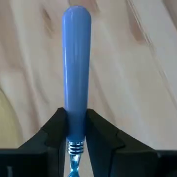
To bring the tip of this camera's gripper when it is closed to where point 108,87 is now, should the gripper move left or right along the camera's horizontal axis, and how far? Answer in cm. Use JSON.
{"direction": "right", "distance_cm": 3.7}

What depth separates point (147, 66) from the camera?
0.263 meters

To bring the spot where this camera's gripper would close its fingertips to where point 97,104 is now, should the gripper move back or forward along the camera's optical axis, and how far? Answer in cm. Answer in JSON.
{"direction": "forward", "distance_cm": 13.8}

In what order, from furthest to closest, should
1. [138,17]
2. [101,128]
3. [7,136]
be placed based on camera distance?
[138,17] → [7,136] → [101,128]

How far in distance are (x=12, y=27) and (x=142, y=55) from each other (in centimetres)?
23.6

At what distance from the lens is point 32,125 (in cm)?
23.7

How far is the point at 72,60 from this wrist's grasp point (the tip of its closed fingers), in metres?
0.041

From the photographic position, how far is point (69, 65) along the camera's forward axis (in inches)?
3.60

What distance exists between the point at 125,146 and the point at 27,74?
23.2 cm

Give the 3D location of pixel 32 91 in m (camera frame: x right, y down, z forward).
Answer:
(-0.092, 0.005, 0.251)

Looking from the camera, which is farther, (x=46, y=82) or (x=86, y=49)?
(x=46, y=82)

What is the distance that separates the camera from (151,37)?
27.5 centimetres

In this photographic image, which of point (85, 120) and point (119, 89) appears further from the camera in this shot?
point (119, 89)

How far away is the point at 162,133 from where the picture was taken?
0.238 meters

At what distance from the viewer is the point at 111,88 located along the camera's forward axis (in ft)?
0.833

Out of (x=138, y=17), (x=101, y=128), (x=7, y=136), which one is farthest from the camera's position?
(x=138, y=17)

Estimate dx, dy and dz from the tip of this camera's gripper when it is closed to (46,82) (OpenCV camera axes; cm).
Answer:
(-6.2, -2.9, 14.6)

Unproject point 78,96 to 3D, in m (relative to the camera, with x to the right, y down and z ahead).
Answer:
(-0.006, 0.005, 0.096)

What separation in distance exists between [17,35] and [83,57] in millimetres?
238

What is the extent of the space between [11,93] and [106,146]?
22.7 centimetres

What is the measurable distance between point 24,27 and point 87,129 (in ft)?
0.853

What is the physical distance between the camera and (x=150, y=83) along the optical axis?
256 mm

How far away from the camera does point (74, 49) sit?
0.288ft

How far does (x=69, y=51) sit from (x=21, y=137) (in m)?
0.194

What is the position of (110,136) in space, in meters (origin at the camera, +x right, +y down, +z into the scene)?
(0.009, 0.021, 0.071)

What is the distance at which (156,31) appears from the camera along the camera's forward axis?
10.92 inches

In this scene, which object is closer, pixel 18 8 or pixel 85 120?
pixel 85 120
